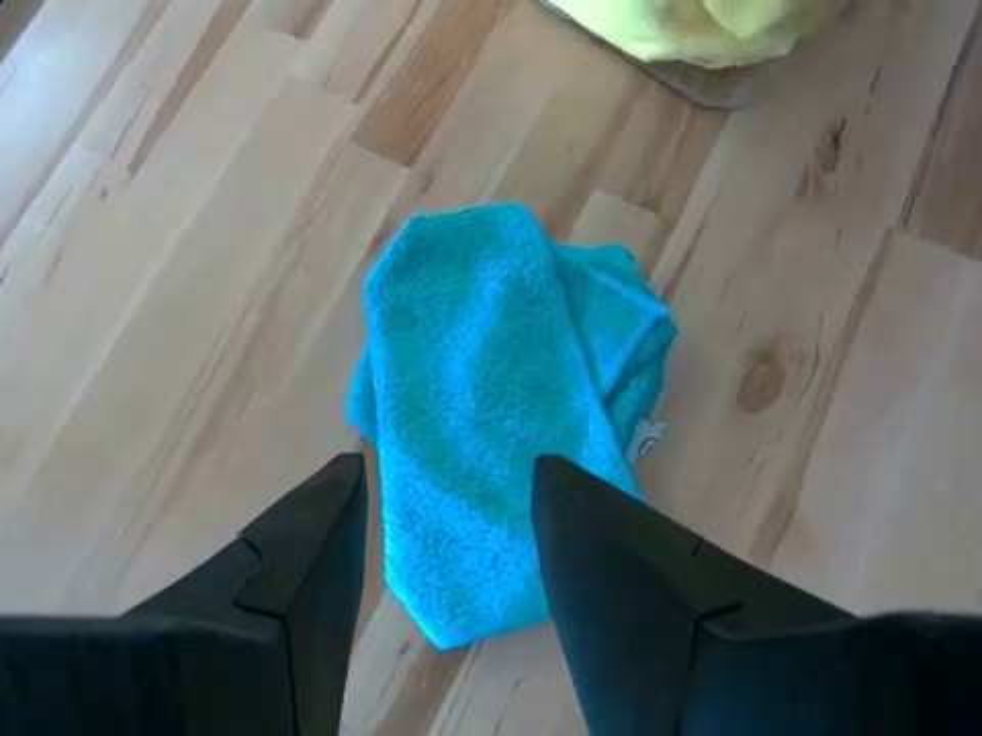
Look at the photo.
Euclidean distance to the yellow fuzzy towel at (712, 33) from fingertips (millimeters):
309
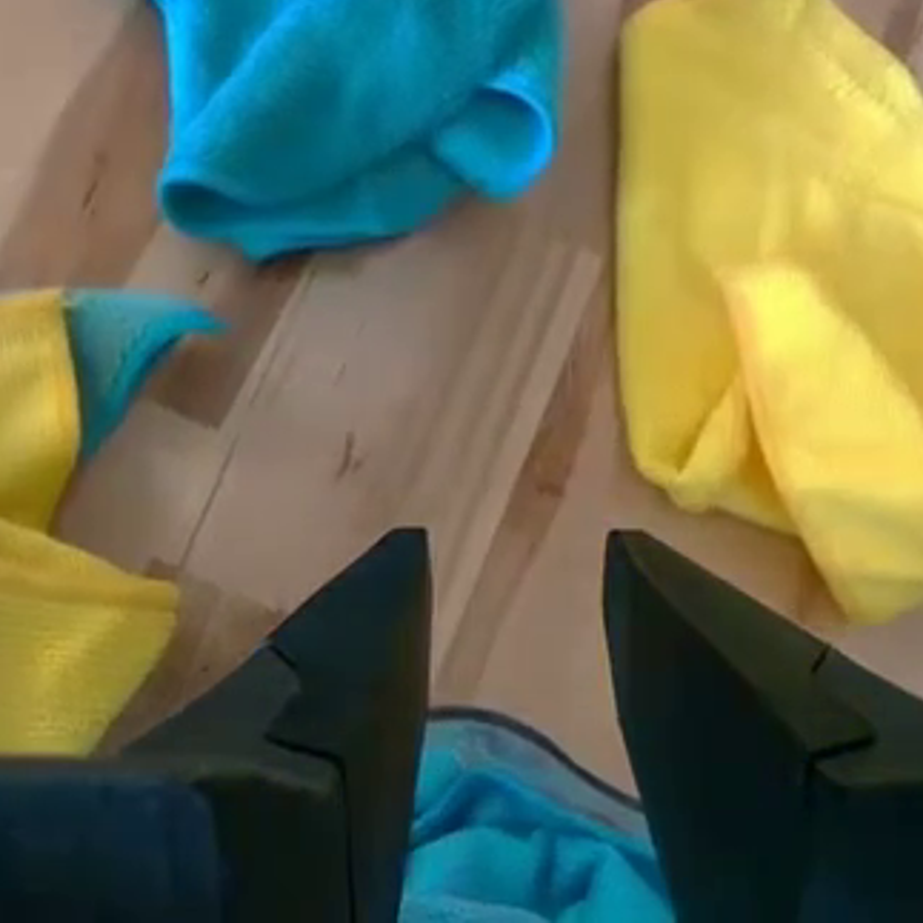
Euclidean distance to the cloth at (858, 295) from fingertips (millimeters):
254
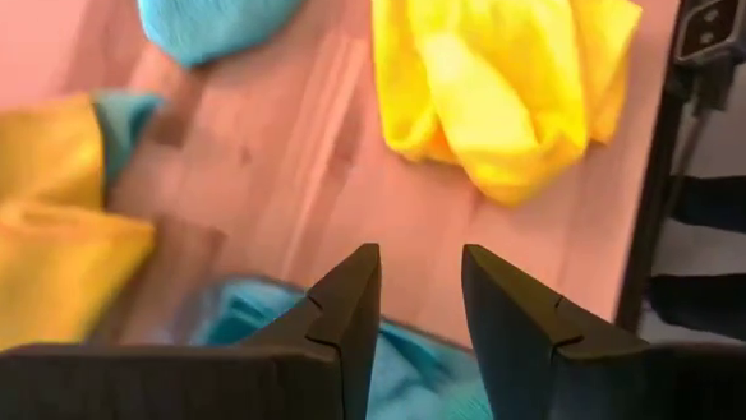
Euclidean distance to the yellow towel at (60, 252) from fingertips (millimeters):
178
